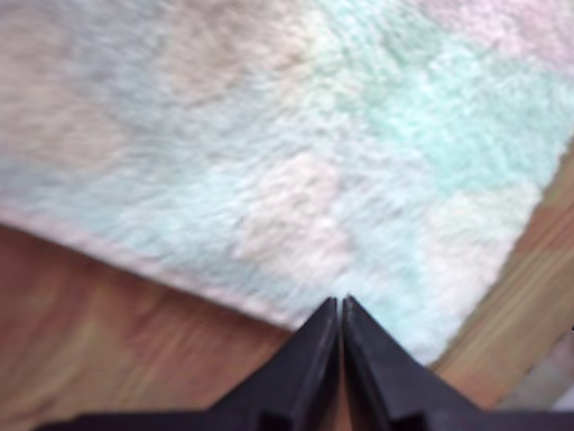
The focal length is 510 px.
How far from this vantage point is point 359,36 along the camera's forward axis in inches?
4.51

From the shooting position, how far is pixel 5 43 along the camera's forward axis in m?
0.12

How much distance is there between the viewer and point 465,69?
0.12 metres

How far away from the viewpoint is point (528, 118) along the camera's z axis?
0.12 m

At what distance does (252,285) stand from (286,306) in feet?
0.04

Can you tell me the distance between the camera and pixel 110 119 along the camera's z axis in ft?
0.39

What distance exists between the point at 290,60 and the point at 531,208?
0.240ft

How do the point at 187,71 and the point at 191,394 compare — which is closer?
the point at 187,71

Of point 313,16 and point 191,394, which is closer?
point 313,16

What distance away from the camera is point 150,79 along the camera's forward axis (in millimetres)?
118

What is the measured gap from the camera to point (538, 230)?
13.4 cm

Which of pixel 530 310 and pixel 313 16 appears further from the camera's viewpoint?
pixel 530 310

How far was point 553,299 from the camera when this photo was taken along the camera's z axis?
0.14 metres

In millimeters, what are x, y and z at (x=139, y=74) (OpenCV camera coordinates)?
(-33, -32, 118)

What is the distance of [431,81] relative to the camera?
0.12m

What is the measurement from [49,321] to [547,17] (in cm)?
14.7

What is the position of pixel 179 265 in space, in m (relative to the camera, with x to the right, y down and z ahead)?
(-0.026, 0.012, 0.128)

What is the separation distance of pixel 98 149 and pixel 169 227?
0.02 meters

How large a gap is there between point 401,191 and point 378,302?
31mm

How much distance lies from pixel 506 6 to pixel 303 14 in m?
0.05

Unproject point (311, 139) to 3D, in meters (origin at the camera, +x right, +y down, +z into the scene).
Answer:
(0.006, -0.018, 0.123)
